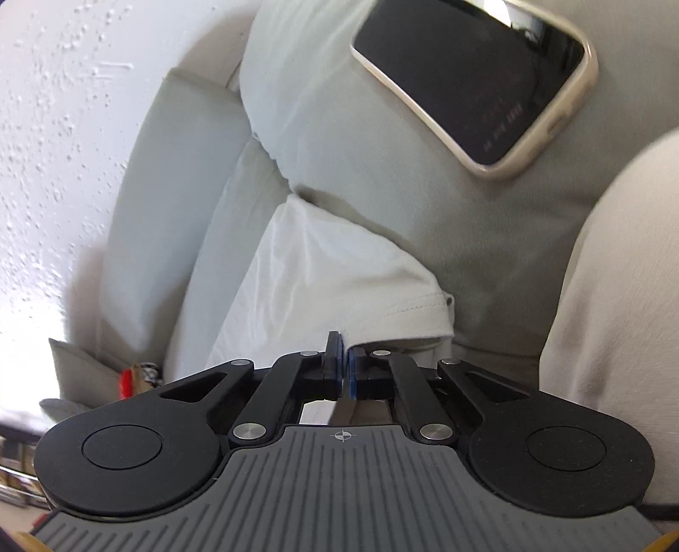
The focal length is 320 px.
How long would a straight line from the point at 168,421 to the point at 116,195 be?
A: 39.2 centimetres
B: 19.7 centimetres
C: 77.7 centimetres
C
Checking: how far is the point at 109,214 from the point at 253,9?
A: 15.0 centimetres
B: 58.4 centimetres
C: 29.6 centimetres
B
Relative to the camera, is the point at 253,9 nearer than the point at 99,240?
A: No
B: Yes
B
Check whether the distance from the camera to the point at 168,421 is below 3 centimetres.
A: Yes
B: No
B
